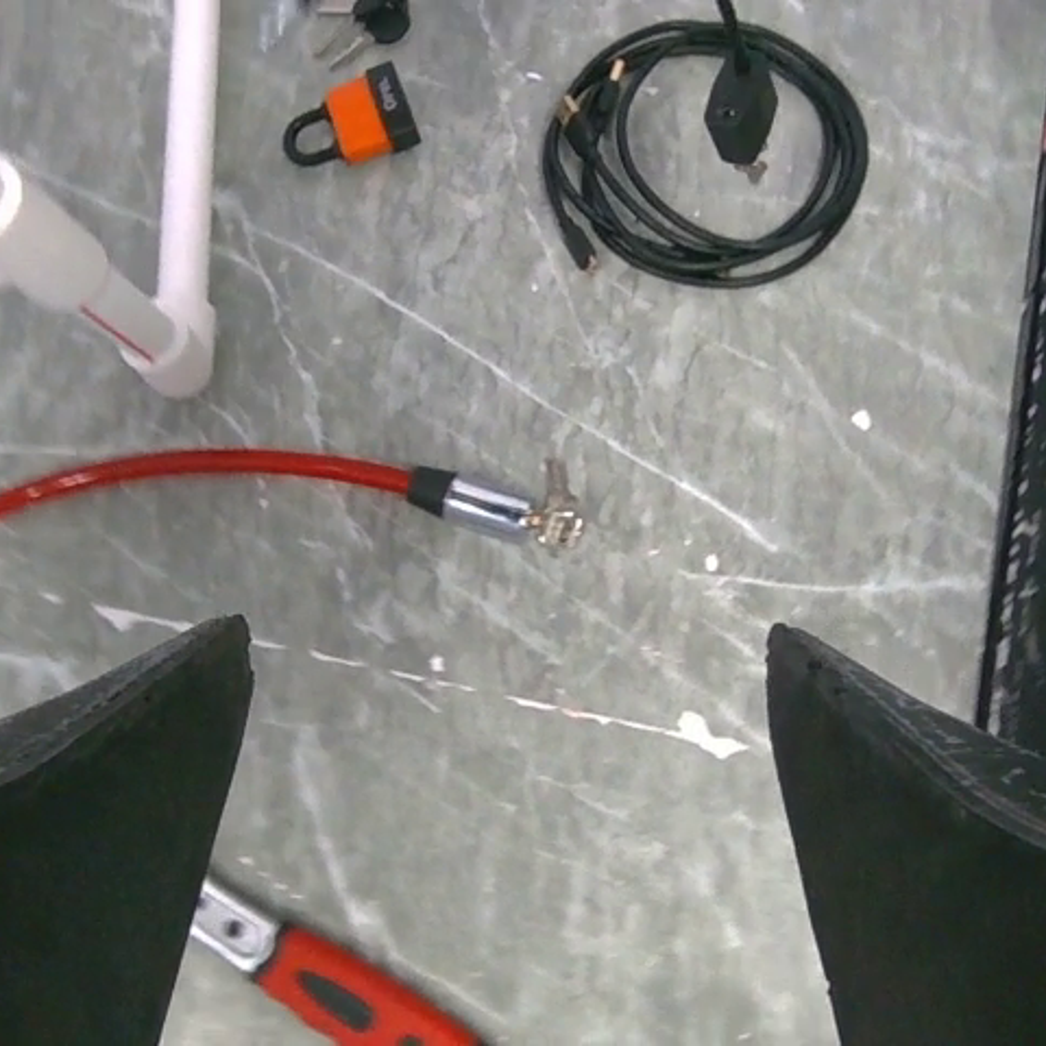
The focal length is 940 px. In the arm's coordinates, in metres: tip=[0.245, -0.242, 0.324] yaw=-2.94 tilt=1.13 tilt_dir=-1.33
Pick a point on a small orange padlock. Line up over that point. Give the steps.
Small orange padlock: at (365, 110)
Spot straight below the gripper: (584, 722)
Error right in the picture ≈ -0.118 m
Error up in the picture ≈ 0.319 m
Picture right, in the arm's axes = (cos(yaw), sin(yaw)) = (cos(-2.94), sin(-2.94)) = (-0.980, -0.200)
Picture up, in the arm's axes = (-sin(yaw), cos(yaw)) = (0.200, -0.980)
Move = error right × picture right + error up × picture up = -0.118 × (-0.980, -0.200) + 0.319 × (0.200, -0.980) = (0.179, -0.289) m
Goal = tip + move = (0.245, -0.242) + (0.179, -0.289) = (0.424, -0.531) m
Distance to move = √(0.179² + (-0.289)²) = 0.340 m
Lined up before moving (within 0.02 m)? 0.340 ≥ 0.02, so no
